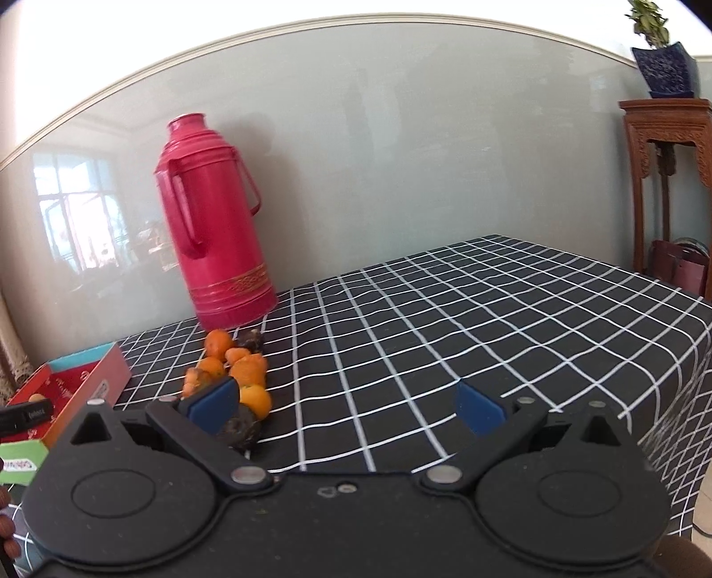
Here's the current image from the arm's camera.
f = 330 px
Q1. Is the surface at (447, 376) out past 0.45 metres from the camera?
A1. Nope

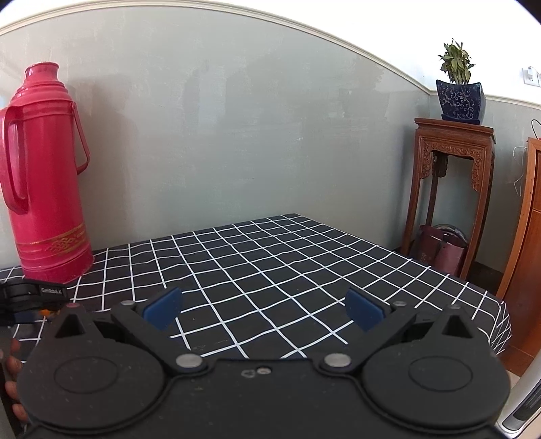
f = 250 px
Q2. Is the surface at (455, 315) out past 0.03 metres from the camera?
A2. Yep

